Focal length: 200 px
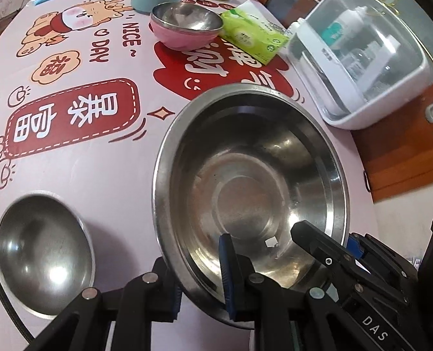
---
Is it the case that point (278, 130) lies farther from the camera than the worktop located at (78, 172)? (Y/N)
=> N
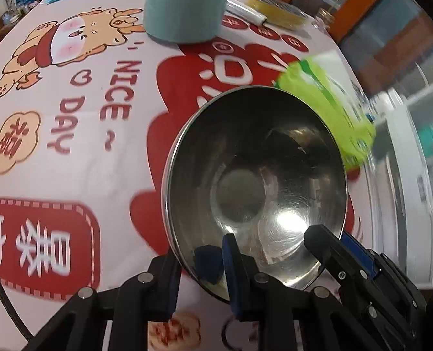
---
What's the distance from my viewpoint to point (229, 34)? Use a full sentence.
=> From where the picture was taken, point (229, 34) is about 26.1 cm away.
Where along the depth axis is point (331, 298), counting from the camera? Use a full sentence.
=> Point (331, 298) is at a depth of 5.8 cm.
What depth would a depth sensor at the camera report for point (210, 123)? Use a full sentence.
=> The estimated depth of point (210, 123) from the camera is 11.2 cm.
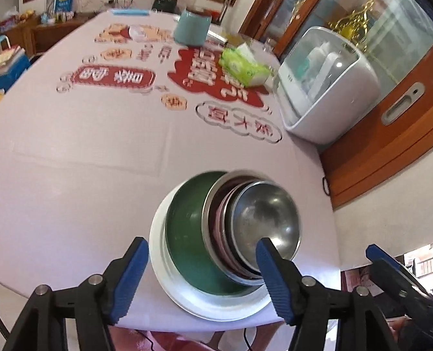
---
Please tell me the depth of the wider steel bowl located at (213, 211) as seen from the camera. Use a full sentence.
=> Looking through the camera, the wider steel bowl located at (213, 211) is about 22.0 cm away.
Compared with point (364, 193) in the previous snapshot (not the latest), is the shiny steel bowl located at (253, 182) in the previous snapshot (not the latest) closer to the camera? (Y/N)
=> Y
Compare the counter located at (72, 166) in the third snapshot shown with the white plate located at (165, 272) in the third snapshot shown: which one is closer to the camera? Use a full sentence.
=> Looking at the counter located at (72, 166) in the third snapshot shown and the white plate located at (165, 272) in the third snapshot shown, what sits nearer the lens is the white plate.
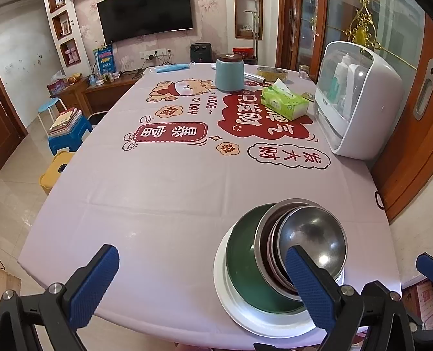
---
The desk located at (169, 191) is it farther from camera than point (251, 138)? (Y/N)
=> N
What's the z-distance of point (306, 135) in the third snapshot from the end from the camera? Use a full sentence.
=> The camera is separated from point (306, 135) in the third snapshot from the end by 12.7 cm.
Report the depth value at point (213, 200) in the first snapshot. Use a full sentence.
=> Point (213, 200) in the first snapshot sits 13.4 cm from the camera.
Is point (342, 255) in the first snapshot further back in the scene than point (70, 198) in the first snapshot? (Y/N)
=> N
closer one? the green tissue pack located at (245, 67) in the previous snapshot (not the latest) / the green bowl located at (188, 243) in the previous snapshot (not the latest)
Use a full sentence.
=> Out of the green tissue pack located at (245, 67) in the previous snapshot (not the latest) and the green bowl located at (188, 243) in the previous snapshot (not the latest), closest to the camera is the green bowl.
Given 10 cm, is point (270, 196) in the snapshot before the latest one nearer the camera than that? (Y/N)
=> N
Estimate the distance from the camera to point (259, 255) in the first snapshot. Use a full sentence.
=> The range from the camera to point (259, 255) in the first snapshot is 13.8 cm.
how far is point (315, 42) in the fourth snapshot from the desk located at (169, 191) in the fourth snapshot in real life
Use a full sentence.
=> From the desk located at (169, 191) in the fourth snapshot to point (315, 42) in the fourth snapshot it is 100.1 cm.
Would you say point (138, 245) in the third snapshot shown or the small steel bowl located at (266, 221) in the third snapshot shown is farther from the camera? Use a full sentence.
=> Given point (138, 245) in the third snapshot shown and the small steel bowl located at (266, 221) in the third snapshot shown, the farther one from the lens is the small steel bowl located at (266, 221) in the third snapshot shown.
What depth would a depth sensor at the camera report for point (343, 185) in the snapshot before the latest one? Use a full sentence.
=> By my estimate, point (343, 185) in the snapshot before the latest one is 42.9 cm from the camera.
